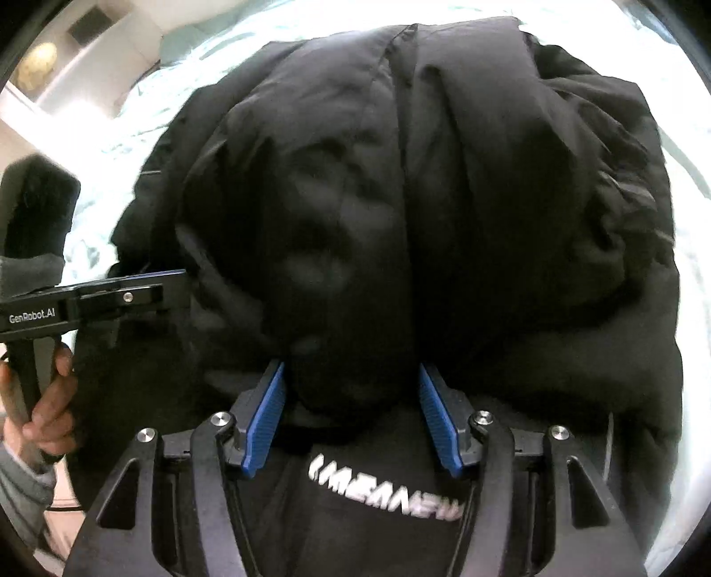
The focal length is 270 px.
**Question:** In three-dimensional space, how far apart are pixel column 574, row 421 and pixel column 360, row 360 in centimetres?
**Answer:** 10.4cm.

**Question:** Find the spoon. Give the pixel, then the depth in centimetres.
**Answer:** I can't tell, because I don't see any spoon.

**Question:** What distance separates pixel column 450, row 301 from the jacket @ column 445, row 199 in centimetres?
**Answer:** 3.8cm.

**Question:** At what distance from the camera does pixel column 277, row 277 appear in centimetres?
**Answer:** 9.6cm.

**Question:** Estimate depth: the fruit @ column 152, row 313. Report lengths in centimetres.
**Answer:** I don't see any fruit in this image.

